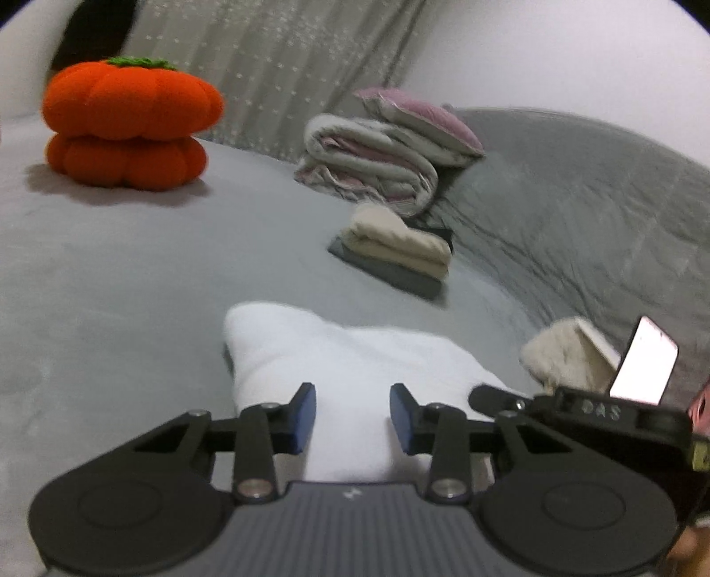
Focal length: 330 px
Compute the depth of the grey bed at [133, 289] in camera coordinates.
25.2cm
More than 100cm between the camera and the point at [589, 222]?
no
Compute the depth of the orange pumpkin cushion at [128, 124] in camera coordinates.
35.1cm
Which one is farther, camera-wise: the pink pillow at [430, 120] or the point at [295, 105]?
the point at [295, 105]
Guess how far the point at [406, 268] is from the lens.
52.2cm
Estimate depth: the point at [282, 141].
199.9cm
